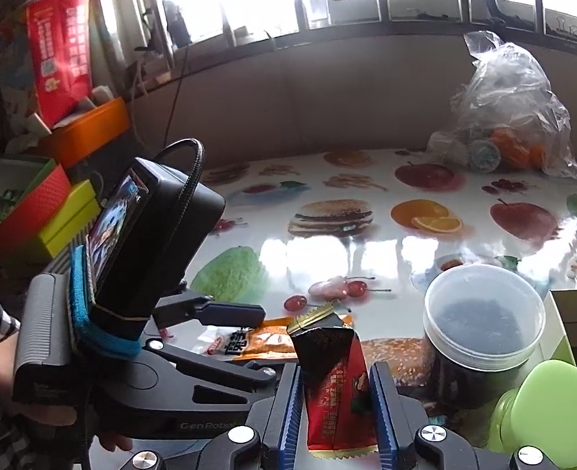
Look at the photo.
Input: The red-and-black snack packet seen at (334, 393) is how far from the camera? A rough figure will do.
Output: 0.10 metres.
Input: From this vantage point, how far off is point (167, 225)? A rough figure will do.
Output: 0.11 metres.
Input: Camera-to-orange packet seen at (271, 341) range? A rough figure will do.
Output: 0.22 metres.
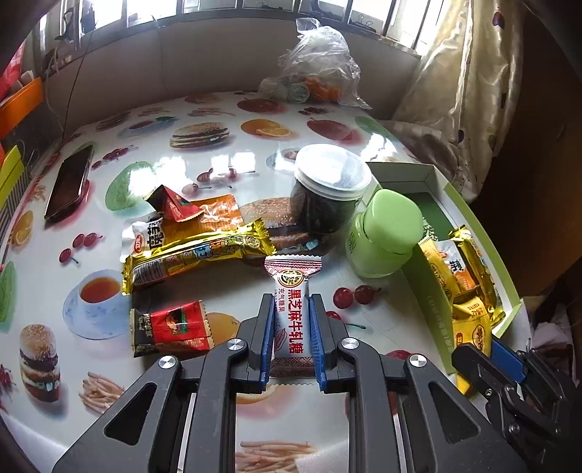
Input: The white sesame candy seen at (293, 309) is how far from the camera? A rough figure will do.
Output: 0.11 metres.
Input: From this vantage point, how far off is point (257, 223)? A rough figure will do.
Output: 0.20 metres.
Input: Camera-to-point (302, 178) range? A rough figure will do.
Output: 0.18 metres.
